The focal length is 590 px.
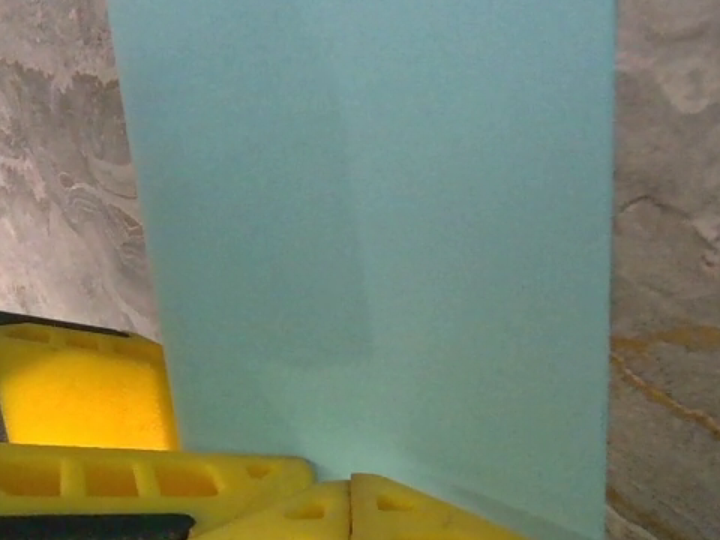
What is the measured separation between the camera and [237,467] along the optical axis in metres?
0.10

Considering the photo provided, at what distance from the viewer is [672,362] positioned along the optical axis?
0.07 m

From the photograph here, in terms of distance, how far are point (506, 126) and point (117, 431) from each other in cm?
11.7

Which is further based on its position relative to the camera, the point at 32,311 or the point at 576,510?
the point at 32,311

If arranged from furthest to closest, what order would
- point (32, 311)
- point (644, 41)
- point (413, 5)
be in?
point (32, 311) → point (413, 5) → point (644, 41)

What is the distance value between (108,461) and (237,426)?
36mm

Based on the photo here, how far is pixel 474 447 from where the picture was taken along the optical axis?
9.3 cm

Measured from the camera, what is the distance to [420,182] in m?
0.09

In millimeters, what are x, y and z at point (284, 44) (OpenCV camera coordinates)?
(-13, -37, 97)

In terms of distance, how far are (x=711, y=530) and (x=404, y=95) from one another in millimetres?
70

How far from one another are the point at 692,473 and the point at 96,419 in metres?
0.12

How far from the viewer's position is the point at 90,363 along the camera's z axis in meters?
0.14

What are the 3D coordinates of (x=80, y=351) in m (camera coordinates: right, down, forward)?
(-0.067, 0.020, 0.137)

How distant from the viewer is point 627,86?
2.63 inches

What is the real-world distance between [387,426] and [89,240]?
0.15 metres

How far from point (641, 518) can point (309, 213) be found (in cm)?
6.8

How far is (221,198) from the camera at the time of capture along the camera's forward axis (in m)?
0.11

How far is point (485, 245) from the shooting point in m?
0.08

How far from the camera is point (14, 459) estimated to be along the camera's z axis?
83 mm

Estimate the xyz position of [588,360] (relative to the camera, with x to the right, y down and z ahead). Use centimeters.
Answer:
(3.0, 1.2, 7.7)

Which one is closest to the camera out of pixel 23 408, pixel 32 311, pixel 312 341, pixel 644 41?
pixel 644 41

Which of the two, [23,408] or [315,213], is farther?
[23,408]

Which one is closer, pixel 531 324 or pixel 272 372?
pixel 531 324
